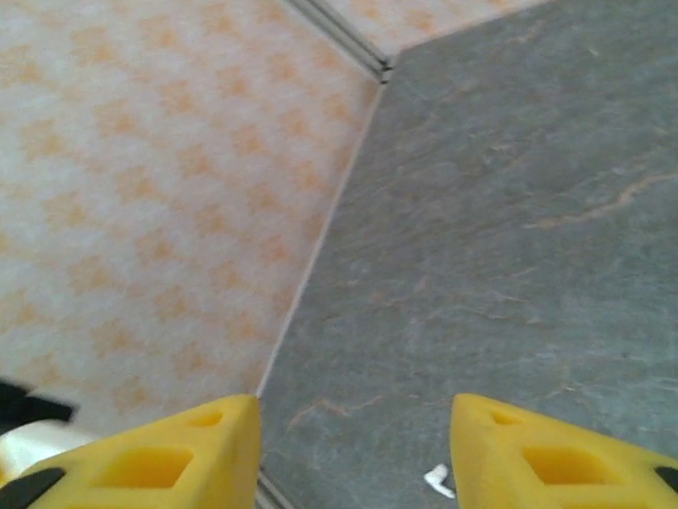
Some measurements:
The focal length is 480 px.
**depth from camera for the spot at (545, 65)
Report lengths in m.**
0.553 metres

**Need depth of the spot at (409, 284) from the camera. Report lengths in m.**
0.591 metres

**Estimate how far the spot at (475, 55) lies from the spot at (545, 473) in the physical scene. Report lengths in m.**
0.690 metres

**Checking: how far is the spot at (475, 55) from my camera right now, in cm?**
66.2 centimetres

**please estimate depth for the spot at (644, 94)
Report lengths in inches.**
17.4 inches

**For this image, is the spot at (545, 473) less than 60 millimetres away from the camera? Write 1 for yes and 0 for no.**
0

